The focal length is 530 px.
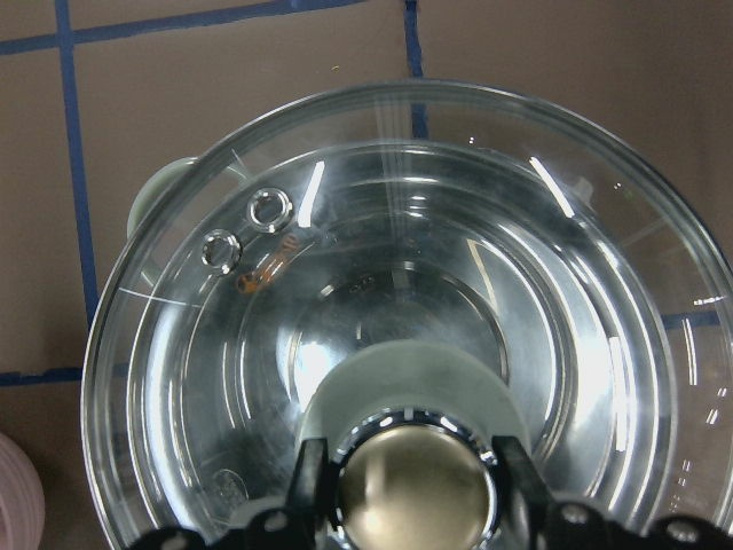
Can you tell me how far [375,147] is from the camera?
8.79 inches

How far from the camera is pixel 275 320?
271mm

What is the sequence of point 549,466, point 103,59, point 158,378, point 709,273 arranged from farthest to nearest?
point 103,59 > point 549,466 > point 158,378 > point 709,273

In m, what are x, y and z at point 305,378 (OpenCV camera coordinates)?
(-0.036, 0.057, 0.281)

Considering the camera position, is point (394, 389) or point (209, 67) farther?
point (209, 67)

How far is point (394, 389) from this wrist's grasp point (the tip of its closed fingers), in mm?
25

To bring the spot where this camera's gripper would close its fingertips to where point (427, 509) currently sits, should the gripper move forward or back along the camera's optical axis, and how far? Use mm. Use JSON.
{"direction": "back", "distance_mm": 25}

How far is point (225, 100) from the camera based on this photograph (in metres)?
0.36

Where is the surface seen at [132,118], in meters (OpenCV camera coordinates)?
(-0.169, -0.107, 0.370)

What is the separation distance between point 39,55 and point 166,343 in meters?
0.28

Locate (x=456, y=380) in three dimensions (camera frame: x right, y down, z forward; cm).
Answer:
(2.5, 3.4, 16.2)

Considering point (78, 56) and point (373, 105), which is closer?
point (373, 105)

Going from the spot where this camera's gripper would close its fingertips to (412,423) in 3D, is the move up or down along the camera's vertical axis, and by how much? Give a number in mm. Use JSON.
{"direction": "up", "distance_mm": 19}

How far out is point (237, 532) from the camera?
4.31 inches

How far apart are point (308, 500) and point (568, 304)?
174 millimetres

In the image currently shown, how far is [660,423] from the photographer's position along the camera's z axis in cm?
22.0

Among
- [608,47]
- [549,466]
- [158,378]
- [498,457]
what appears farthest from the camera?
[608,47]

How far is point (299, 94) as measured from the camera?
0.36m

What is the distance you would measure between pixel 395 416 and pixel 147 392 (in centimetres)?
12.1

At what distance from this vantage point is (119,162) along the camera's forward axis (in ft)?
1.22

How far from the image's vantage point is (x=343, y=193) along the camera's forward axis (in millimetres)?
242

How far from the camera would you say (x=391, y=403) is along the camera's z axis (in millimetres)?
152

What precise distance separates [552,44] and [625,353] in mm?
218

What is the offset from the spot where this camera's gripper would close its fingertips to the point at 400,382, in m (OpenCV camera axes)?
(-0.003, -0.026, 0.002)

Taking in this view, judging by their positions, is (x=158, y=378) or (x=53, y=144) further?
(x=53, y=144)

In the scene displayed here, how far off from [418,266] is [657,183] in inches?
4.68

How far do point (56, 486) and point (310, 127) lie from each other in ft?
1.10
